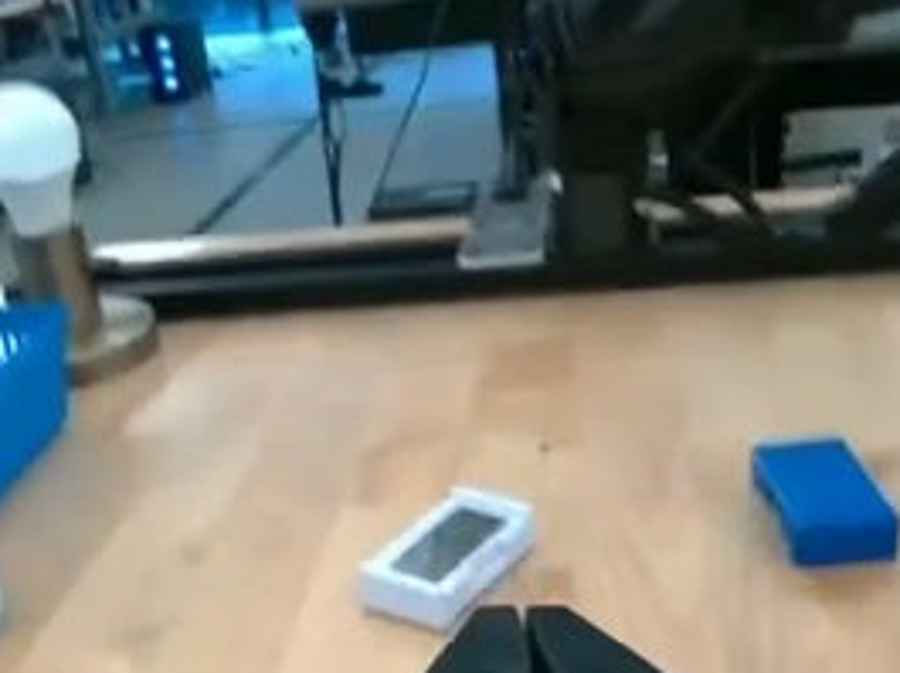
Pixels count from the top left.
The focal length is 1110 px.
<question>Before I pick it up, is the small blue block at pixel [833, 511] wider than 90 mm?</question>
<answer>no</answer>
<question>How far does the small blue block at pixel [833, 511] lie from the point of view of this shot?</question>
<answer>approximately 364 mm</answer>
